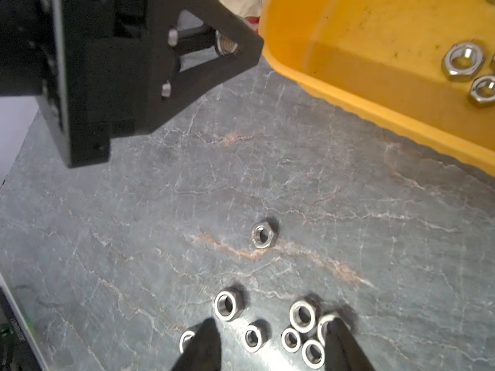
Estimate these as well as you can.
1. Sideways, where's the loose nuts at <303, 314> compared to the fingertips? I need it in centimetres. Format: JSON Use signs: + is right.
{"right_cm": 2.7}
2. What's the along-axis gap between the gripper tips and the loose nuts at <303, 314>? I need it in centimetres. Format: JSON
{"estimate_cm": 9.8}
